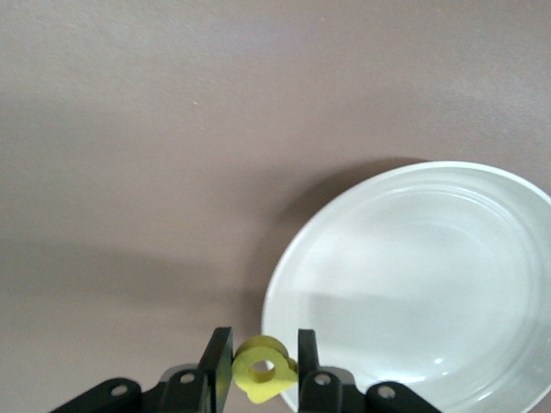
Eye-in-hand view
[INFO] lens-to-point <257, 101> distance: 0.208 m
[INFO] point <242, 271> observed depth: 0.232 m
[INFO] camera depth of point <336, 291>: 0.228 m
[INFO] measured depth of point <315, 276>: 0.222 m
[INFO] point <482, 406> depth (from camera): 0.243 m
